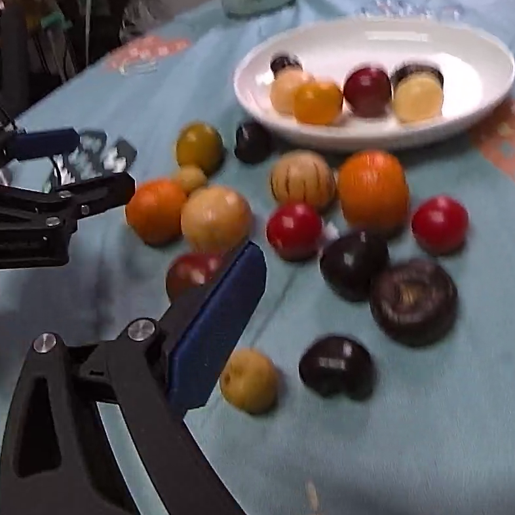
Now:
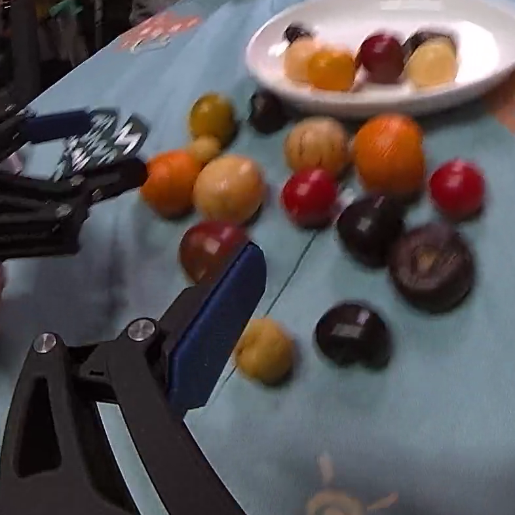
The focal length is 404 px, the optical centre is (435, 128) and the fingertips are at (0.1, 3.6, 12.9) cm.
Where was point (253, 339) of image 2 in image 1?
[240, 369]
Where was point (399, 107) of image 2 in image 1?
[384, 142]
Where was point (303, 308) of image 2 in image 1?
[288, 340]
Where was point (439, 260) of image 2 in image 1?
[422, 294]
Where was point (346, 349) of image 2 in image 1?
[330, 381]
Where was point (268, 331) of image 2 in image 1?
[254, 362]
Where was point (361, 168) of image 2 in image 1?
[345, 202]
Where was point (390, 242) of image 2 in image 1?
[375, 276]
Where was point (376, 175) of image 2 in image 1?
[361, 210]
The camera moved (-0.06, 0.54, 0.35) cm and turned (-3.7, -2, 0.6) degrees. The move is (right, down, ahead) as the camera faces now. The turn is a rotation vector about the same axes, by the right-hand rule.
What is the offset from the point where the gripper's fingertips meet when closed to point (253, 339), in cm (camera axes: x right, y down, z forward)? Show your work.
In image 1: (240, 369)
Lens distortion: too large to triangulate
Depth by eye ~ 13.2 cm
Right of the camera ~ -7.2 cm
Down from the camera ~ 8.4 cm
Offset = (right, down, depth) - fingertips = (-7.2, 8.4, 13.2) - (0.1, 3.6, 12.9) = (-7.3, 4.8, 0.3) cm
Is that point where the fingertips would close? no
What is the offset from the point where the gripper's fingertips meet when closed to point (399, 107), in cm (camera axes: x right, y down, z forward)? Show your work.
In image 1: (384, 142)
Lens distortion: small
Corrected for the turn = (384, 142) rotated by (3.7, 2, -0.6) degrees = (398, 116)
Shift in y = 116 - 107 = 9 px, too small to triangulate
Depth by eye ~ 25.8 cm
Right of the camera = (x - centre x) * depth / focal length = (399 - 435) * 25.8 / 404 = -2.3 cm
Down from the camera = (y - centre y) * depth / focal length = (107 - 128) * 25.8 / 404 = -1.3 cm
Offset = (right, down, depth) - fingertips = (-2.3, -1.3, 25.8) - (0.1, 3.6, 12.9) = (-2.4, -4.9, 12.9) cm
Is that point where the fingertips would close? no
